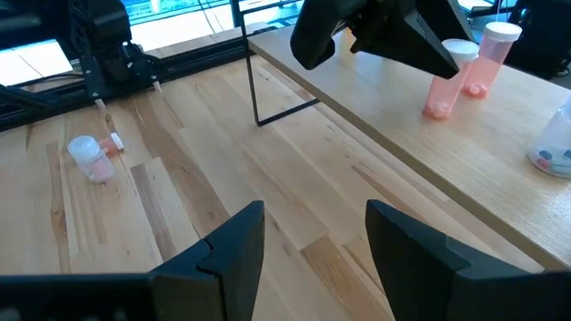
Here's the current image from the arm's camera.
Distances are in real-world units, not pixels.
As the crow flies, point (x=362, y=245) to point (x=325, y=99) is 16.8 cm.
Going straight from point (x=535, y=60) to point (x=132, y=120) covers 282.8 cm.
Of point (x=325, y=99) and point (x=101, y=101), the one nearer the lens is point (x=325, y=99).
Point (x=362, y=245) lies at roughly 33.0 cm from the camera.
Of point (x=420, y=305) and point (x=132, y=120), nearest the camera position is point (x=420, y=305).
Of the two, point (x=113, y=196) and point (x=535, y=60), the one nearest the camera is point (x=113, y=196).
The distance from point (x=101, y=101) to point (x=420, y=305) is 62.5 cm.
